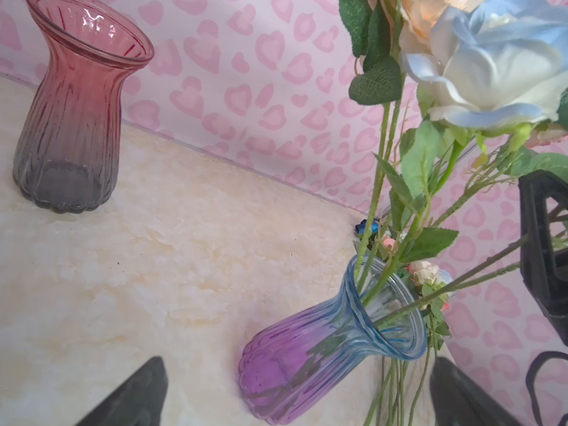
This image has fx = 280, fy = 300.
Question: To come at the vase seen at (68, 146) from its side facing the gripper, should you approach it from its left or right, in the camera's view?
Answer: Right

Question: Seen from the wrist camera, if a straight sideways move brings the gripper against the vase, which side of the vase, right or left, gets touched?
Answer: Right

